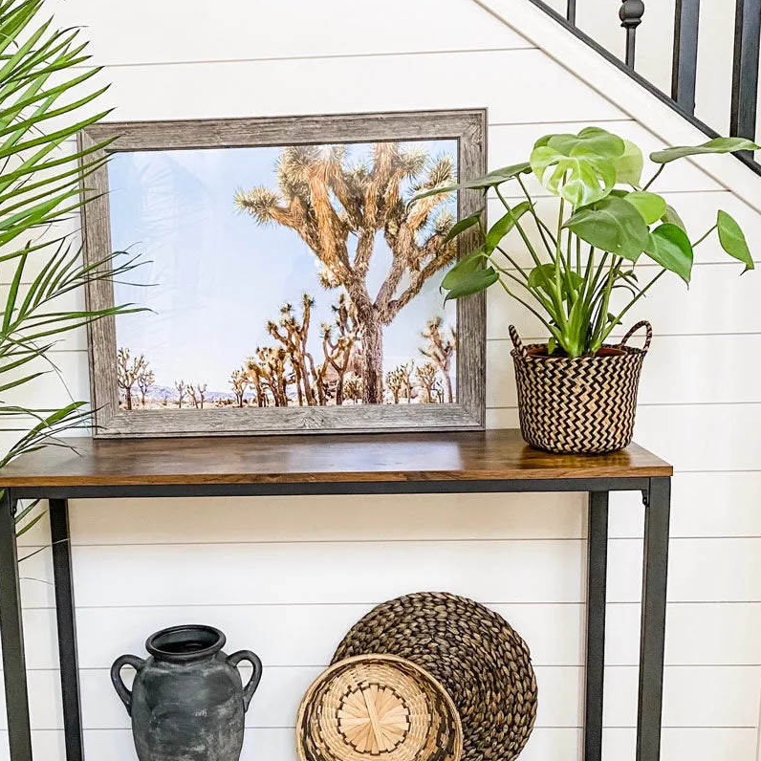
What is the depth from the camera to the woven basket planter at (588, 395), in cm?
162.7
